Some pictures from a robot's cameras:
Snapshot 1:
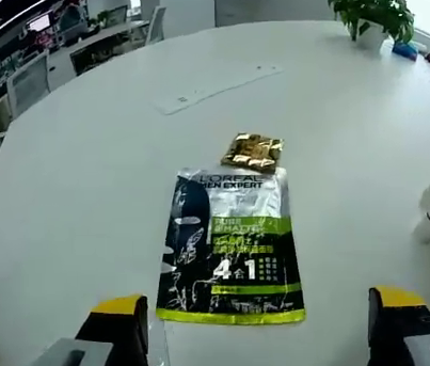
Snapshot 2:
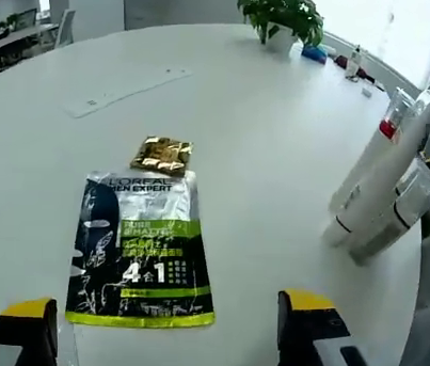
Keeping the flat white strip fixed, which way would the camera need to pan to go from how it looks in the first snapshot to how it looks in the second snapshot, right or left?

right

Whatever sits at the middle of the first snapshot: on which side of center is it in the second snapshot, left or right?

left

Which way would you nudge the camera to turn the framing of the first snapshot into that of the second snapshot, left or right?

right

